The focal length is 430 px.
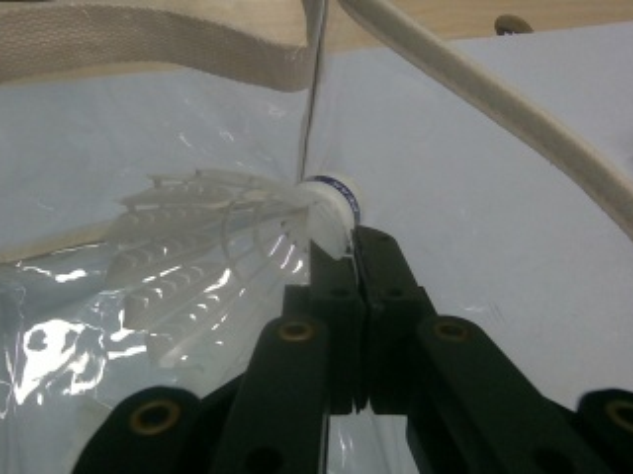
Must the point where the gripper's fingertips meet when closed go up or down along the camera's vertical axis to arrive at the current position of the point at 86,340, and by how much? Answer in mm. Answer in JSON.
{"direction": "down", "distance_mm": 56}

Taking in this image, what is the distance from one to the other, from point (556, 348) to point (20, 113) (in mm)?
429

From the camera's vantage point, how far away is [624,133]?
42.4cm

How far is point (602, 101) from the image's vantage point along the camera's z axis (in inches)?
16.96

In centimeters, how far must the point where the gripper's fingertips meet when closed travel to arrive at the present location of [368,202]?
22.5

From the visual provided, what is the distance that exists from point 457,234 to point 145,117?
255mm

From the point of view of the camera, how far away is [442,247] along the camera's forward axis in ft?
1.100

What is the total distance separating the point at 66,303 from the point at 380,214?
0.225m

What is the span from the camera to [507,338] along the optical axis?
0.324 meters

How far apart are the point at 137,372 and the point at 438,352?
0.240 meters

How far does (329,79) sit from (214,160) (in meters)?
0.125

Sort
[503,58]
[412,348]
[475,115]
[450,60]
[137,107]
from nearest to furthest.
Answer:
[412,348], [450,60], [137,107], [475,115], [503,58]

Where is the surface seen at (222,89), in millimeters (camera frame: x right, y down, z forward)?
(-74, -115, 334)

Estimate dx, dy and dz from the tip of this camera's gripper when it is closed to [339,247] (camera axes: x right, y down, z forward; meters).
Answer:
(-0.001, -0.005, 0.000)

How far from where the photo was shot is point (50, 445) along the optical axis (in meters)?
0.239

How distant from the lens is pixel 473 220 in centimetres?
35.0

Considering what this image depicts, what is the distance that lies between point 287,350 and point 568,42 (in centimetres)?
51.4

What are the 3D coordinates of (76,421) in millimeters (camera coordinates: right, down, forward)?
(-140, 108, 245)

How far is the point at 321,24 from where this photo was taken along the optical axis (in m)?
0.144

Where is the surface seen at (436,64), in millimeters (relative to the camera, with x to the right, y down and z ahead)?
(33, -48, 120)

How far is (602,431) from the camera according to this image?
0.054m

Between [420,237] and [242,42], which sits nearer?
[242,42]

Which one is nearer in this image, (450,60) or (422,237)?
(450,60)

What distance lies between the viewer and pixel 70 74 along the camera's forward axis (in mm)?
310

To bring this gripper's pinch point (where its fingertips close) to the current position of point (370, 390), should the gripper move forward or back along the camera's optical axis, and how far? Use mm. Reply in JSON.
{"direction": "back", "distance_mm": 32}

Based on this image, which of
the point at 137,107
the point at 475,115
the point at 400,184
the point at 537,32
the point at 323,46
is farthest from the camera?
the point at 537,32

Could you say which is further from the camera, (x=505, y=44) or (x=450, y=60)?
(x=505, y=44)
